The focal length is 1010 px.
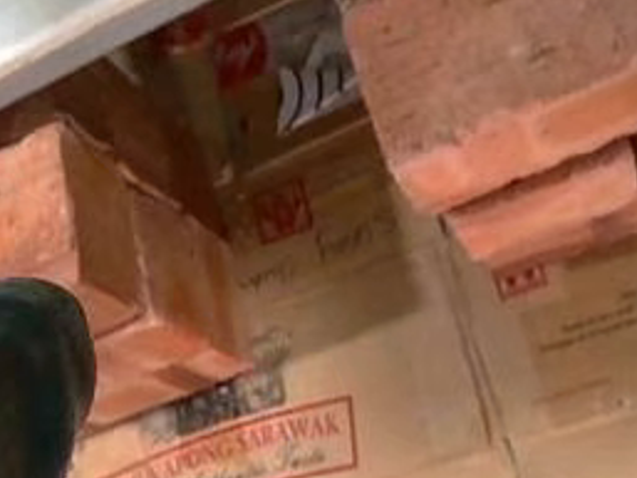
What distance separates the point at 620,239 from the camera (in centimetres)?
57.7

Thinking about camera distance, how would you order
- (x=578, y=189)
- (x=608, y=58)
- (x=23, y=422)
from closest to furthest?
(x=23, y=422), (x=608, y=58), (x=578, y=189)

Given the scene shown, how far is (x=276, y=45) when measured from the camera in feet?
2.331

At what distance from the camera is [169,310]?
21.65 inches

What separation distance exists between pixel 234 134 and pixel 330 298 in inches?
5.68

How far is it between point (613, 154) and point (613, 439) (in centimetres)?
17.6

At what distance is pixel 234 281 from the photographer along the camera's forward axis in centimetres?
66.2

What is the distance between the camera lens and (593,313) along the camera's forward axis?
57.4 centimetres

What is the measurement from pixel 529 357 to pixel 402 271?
98 millimetres

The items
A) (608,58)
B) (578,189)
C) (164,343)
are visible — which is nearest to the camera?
(608,58)

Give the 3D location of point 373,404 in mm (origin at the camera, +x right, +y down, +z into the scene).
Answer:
(33, 103, 607)

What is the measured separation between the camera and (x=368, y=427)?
1.979 ft

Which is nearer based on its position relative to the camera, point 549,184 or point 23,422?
point 23,422

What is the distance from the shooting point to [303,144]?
68.1 centimetres

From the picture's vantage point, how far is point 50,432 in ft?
0.296

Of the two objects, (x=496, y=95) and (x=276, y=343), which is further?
(x=276, y=343)

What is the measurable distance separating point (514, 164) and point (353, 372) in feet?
0.703

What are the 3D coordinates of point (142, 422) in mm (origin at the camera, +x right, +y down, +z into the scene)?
(-117, 123, 659)

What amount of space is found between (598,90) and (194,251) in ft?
0.949

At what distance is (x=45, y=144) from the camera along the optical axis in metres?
0.502

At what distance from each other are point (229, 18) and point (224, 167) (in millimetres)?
115

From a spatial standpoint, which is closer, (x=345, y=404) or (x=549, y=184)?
(x=549, y=184)

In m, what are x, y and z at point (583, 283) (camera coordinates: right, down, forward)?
(0.156, 0.027, 0.581)
